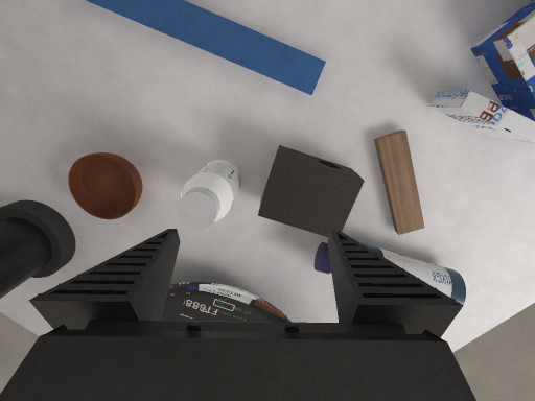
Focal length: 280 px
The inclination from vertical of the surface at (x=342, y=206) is 90 deg.
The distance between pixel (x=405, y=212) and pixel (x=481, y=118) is 4.1 inches.
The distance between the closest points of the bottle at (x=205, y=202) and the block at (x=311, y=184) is 1.0 inches.
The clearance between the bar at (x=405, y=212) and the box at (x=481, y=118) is 1.2 inches.
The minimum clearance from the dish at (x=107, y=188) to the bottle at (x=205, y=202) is 2.4 inches.
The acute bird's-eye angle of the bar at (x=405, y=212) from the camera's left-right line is 70 deg.
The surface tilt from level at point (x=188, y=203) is 0 deg.
